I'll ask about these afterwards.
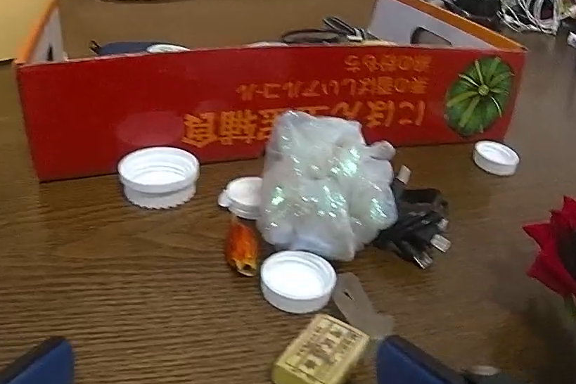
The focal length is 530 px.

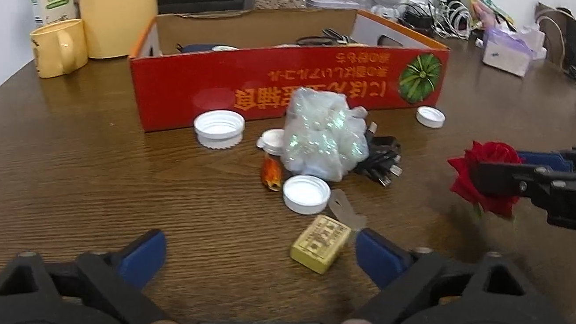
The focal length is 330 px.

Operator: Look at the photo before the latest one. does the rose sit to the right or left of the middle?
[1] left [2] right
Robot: [2] right
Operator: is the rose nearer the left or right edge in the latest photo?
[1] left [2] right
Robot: [2] right
